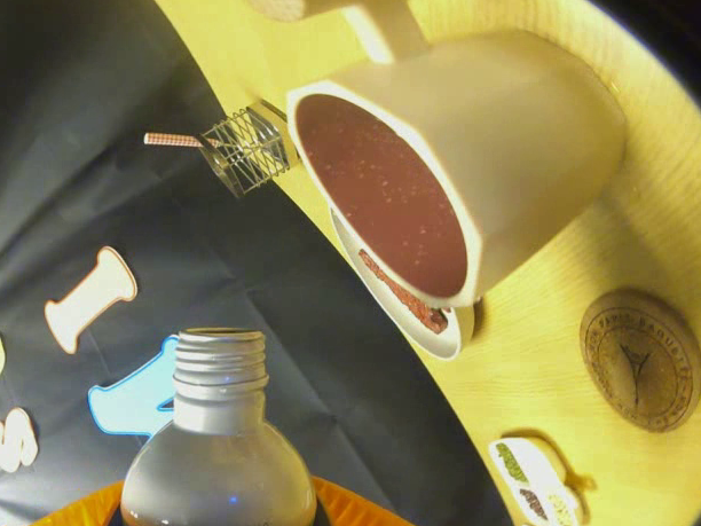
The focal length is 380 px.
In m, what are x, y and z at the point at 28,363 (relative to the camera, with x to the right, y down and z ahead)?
(-0.757, 0.254, 0.620)

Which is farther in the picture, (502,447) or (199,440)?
(502,447)

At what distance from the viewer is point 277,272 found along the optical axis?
63.6 cm

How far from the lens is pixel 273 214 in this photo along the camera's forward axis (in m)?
0.69

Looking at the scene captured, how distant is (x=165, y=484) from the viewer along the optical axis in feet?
0.24

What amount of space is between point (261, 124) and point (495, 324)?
12.20 inches

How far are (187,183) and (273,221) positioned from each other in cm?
24.6

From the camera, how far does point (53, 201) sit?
0.73m

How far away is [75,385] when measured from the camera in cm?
58.4

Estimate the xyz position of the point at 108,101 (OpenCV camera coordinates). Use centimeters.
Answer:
(-48.2, -45.3, 64.7)

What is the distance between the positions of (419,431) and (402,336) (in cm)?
16.9

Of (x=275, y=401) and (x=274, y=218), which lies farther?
(x=274, y=218)

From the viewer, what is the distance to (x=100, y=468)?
19.74 inches

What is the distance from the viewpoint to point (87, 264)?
2.318ft

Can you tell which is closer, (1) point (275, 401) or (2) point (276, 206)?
(1) point (275, 401)

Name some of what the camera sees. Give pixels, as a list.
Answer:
- round engraved wooden coaster [640, 360]
- clear plastic bottle [218, 511]
- smooth white ceramic cup [483, 150]
- pale wooden table [667, 236]

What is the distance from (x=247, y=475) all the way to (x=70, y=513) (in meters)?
0.06

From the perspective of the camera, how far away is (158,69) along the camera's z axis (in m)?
0.66
